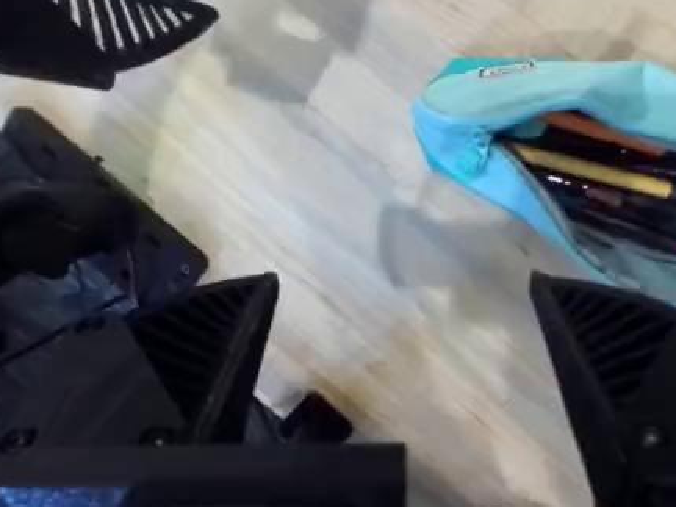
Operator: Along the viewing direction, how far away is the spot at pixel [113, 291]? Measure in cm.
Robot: I'd say 49.9 centimetres.
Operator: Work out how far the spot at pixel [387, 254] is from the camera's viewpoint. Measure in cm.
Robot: 42.9 centimetres from the camera.
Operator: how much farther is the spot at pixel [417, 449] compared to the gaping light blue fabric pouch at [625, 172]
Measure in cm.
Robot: My estimate is 13.0 centimetres.
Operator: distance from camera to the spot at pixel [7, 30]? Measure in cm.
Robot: 21.4 centimetres or so.
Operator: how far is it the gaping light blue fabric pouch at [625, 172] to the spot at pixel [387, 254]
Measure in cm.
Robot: It comes to 17.5 centimetres.
